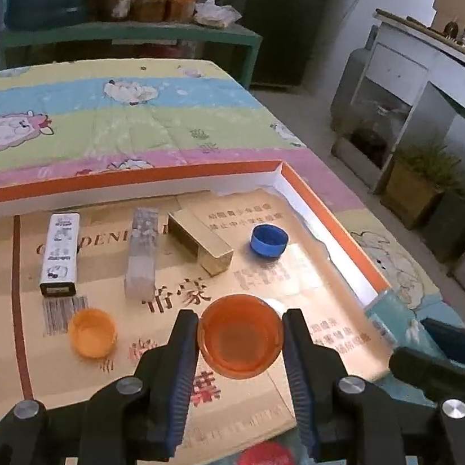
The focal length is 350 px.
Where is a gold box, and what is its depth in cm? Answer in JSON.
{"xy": [202, 243], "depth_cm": 25.3}
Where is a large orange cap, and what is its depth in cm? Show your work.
Pixel: (239, 334)
Edges: (240, 293), (240, 380)
Size in pixels = 380 − 293 = 87 px
Physical size ≈ 3.2 cm
Distance from the camera = focal length × physical size ÷ size in pixels = 350 × 3.2 ÷ 87 = 12.9 cm
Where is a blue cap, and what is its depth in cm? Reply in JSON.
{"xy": [269, 240], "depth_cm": 29.0}
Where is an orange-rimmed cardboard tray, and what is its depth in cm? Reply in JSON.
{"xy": [133, 180], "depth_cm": 28.7}
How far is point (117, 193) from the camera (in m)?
0.29
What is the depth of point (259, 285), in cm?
26.1
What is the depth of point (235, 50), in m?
1.95
